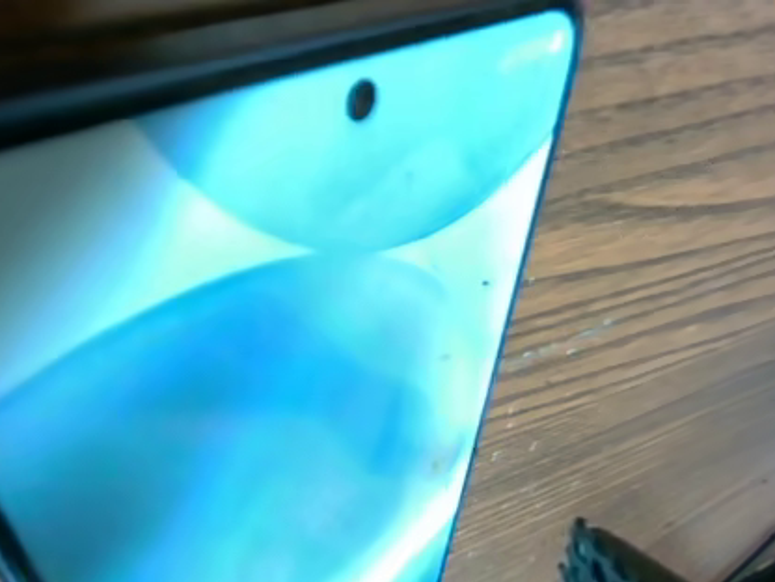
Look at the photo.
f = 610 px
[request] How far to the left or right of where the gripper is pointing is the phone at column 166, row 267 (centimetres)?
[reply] 1.6 centimetres left.
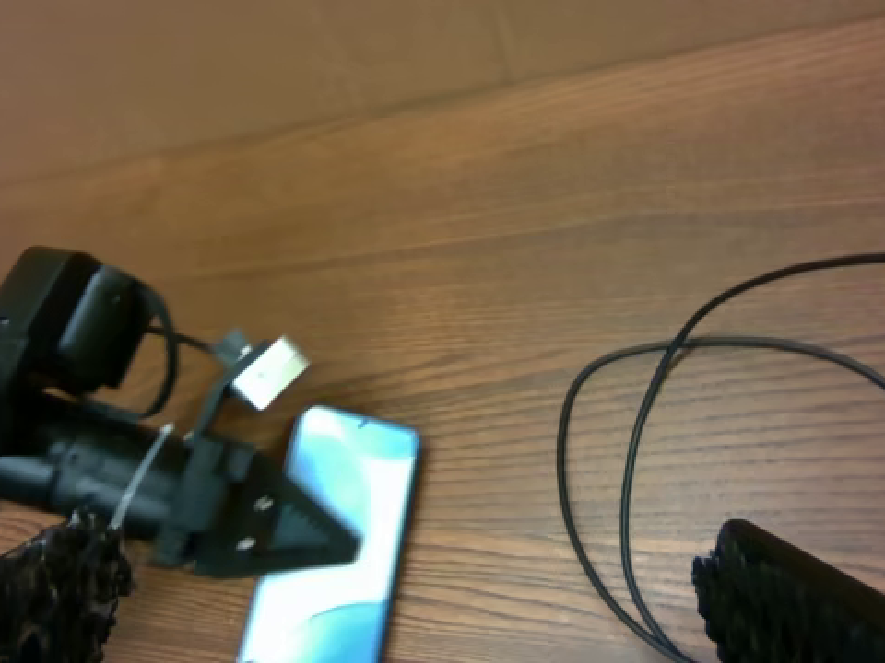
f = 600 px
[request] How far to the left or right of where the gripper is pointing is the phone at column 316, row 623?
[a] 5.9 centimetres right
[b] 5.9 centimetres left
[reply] b
